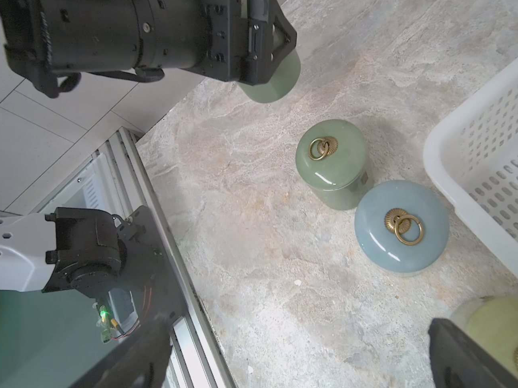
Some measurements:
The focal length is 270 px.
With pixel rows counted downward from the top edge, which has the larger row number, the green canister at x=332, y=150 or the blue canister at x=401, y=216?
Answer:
The blue canister.
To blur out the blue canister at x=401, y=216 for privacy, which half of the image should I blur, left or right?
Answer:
Right.
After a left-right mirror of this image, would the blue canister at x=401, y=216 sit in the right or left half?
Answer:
Left.
